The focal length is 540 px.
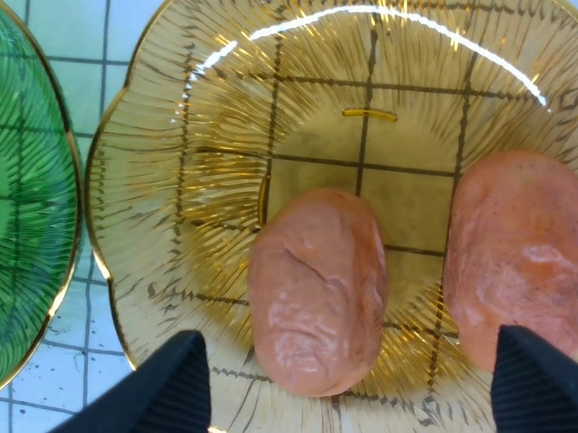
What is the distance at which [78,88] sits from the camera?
1.037ft

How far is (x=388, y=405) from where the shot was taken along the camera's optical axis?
281 mm

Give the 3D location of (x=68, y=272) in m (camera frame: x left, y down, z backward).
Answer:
(0.111, 0.029, -0.286)

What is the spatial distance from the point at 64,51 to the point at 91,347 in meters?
0.167

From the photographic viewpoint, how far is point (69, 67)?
0.317m

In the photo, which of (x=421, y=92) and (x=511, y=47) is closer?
(x=511, y=47)

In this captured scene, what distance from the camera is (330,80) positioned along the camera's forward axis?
10.95 inches

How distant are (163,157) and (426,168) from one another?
0.137 m

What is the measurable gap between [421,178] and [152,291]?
152mm

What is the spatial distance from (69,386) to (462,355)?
224mm

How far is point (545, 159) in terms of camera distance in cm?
21.7

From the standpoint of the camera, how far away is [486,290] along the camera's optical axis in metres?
0.212

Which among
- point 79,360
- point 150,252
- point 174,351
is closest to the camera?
point 174,351

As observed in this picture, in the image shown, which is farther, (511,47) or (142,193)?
(142,193)

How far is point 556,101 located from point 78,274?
0.266 meters

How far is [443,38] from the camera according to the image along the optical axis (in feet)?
0.841

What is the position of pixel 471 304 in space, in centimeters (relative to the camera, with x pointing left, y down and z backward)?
(-7.4, 3.6, -21.8)

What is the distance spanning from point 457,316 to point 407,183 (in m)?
0.076

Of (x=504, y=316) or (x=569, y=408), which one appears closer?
(x=569, y=408)

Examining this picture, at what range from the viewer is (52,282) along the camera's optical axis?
303 millimetres

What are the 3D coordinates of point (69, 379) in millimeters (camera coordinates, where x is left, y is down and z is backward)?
(126, 95, -327)

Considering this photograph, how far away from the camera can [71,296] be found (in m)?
0.322

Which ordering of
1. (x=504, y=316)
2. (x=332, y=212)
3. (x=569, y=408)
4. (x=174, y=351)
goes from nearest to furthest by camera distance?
1. (x=569, y=408)
2. (x=174, y=351)
3. (x=504, y=316)
4. (x=332, y=212)
